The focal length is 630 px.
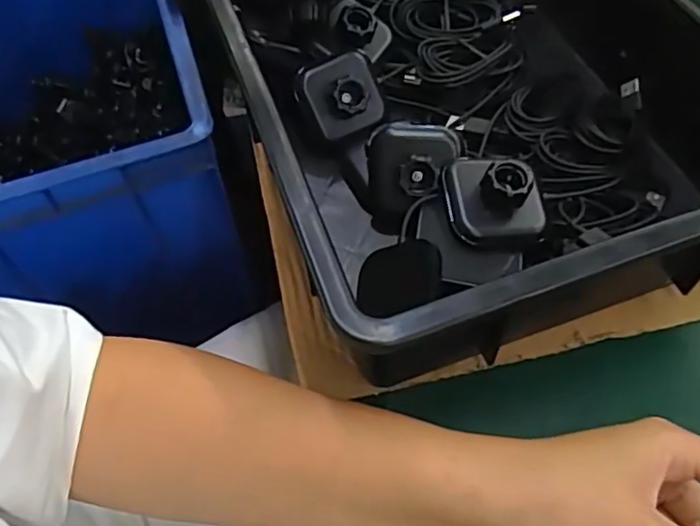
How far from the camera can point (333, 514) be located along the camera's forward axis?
0.924 ft

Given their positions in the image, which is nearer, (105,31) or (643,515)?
(643,515)

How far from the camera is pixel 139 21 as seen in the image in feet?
2.603

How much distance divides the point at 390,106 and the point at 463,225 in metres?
0.138

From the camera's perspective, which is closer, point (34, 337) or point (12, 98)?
point (34, 337)

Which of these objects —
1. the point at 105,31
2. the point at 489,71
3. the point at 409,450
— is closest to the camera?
the point at 409,450

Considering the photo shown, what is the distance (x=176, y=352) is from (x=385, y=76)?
0.803 ft

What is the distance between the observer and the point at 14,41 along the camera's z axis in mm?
795

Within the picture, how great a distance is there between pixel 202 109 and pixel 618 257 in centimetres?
35.1

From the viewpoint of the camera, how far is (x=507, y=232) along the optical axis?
358mm

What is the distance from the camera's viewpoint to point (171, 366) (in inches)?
12.68

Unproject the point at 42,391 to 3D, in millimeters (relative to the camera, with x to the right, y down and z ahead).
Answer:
(-139, 58, 283)

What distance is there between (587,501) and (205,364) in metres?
0.188

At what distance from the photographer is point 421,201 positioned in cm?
37.0

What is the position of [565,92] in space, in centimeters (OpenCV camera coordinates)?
(14.9, -11.8, 43.5)

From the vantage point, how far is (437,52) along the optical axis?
44.9 centimetres

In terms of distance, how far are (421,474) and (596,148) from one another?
0.238 meters

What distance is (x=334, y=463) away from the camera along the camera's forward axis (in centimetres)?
27.7

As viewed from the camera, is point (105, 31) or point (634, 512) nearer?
point (634, 512)

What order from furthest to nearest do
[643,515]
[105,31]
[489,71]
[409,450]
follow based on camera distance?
[105,31]
[489,71]
[409,450]
[643,515]

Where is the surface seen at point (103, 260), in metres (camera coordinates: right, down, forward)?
(-0.253, -0.002, 0.642)

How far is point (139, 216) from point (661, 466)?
491 mm

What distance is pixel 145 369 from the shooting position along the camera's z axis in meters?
0.323
